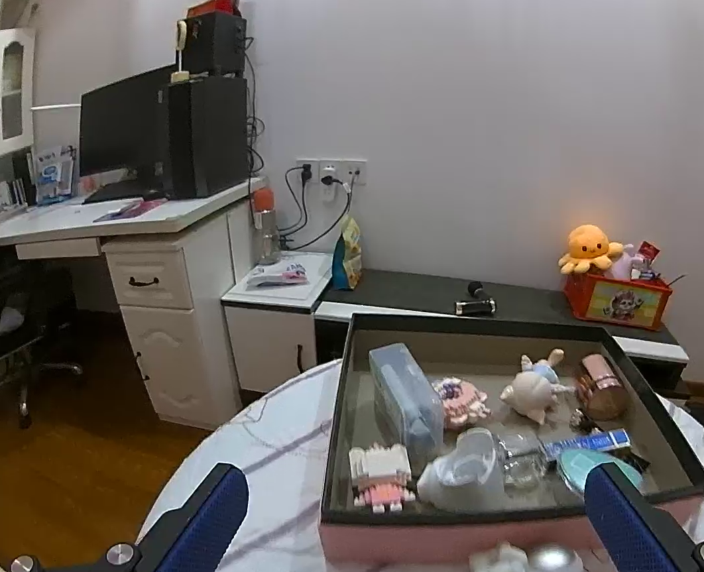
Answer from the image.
In camera coordinates, pixel [569, 172] has a depth of 118cm.
Comparing pixel [534, 432] and pixel [462, 158], the more distant object is pixel [462, 158].
The distance between the lens and pixel [234, 348] is 129cm.
Between pixel [303, 246] and pixel [101, 494], the one closer to the camera is pixel [101, 494].
